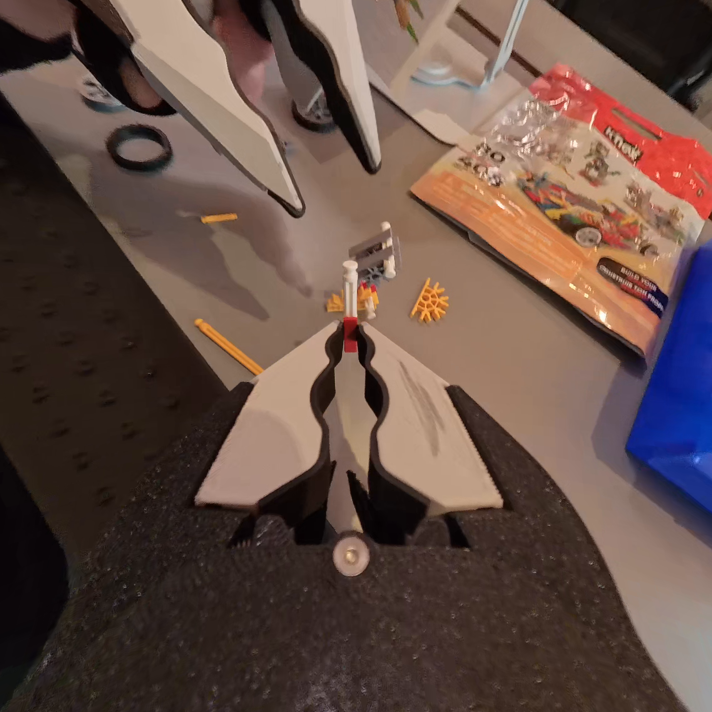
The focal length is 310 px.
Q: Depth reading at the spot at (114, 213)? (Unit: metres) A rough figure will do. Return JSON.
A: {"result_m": 0.22}
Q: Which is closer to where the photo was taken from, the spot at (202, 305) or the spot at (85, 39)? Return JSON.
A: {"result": "spot at (85, 39)"}
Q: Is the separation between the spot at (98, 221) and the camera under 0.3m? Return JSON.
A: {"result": true}
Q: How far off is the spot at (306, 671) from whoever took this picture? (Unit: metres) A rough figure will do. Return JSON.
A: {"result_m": 0.04}
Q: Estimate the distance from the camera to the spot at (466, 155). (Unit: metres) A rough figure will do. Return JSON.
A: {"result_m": 0.30}
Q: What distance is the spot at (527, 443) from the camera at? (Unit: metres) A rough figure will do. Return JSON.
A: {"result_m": 0.22}
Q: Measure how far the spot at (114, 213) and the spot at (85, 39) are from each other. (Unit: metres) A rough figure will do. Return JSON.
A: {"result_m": 0.14}
